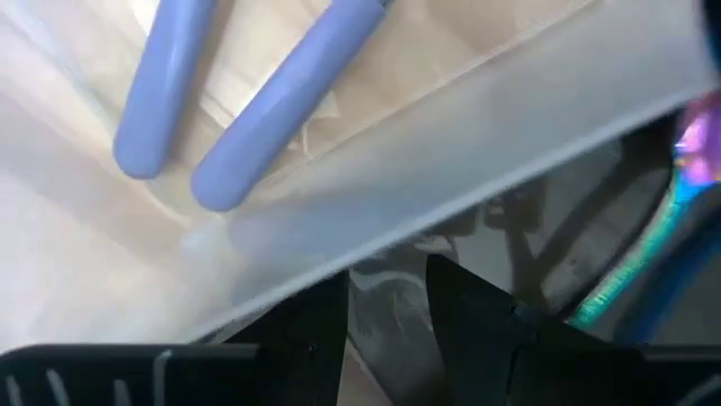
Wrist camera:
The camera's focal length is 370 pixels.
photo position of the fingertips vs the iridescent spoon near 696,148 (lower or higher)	lower
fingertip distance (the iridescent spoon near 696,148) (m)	0.106
